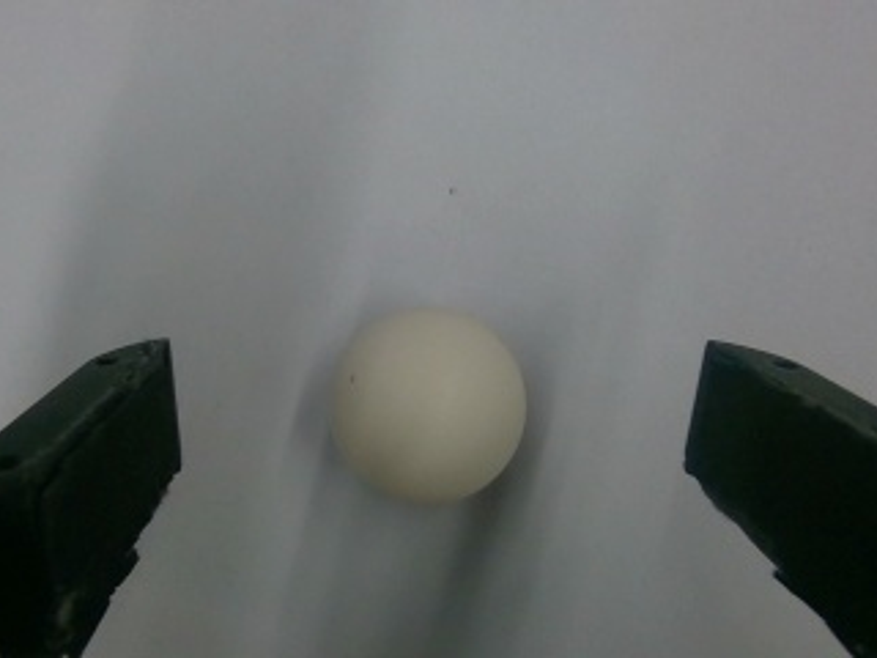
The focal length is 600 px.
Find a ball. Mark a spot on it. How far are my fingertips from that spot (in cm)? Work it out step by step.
Where the fingertips would meet: pixel (434, 363), depth ~ 11.2 cm
Ball: pixel (426, 404), depth ~ 10.4 cm
Ahead = object depth - fingertip depth = 10.4 - 11.2 = -0.8 cm
Right of the fingertips ~ -0.2 cm
Down from the fingertips ~ 0.7 cm
Straight-line distance = sqrt(ahead**2 + right**2 + down**2) = sqrt((-0.8)**2 + (-0.2)**2 + 0.7**2) = 1.1 cm
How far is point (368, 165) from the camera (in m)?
0.147
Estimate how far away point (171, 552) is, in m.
0.146
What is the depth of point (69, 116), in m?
0.158
